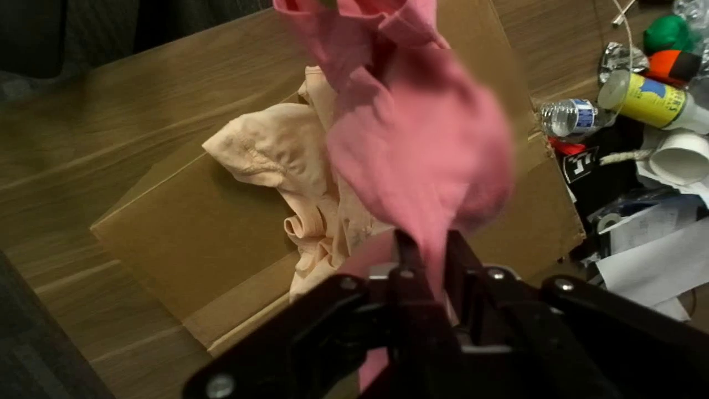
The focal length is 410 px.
Which is at less depth: the surface at (377,141) or the surface at (470,316)? Tell me briefly.

Looks like the surface at (470,316).

Need depth of the surface at (459,238) from the camera. Answer in a sentence.

I'd estimate 6.2 inches.

what is distance of the surface at (269,64) to the camera
Tell me briefly.

Looks like 24.8 inches.

What depth would a depth sensor at the camera report for the surface at (495,243)? Tell me briefly.

About 19.8 inches.

Work out how far the surface at (531,83) is from the camera's viewpoint. Answer in a sentence.

I'd say 28.6 inches.

Let me check the distance from the surface at (377,141) to the surface at (531,83). Tell me briefly.

About 26.1 inches.

How far off is the surface at (247,349) from whoever took this picture? Answer in a sentence.

The depth is 3.7 inches.

Measure the straight-line distance from the surface at (247,349) to the surface at (269,64). Tell me briefly.

Roughly 23.7 inches in a straight line.

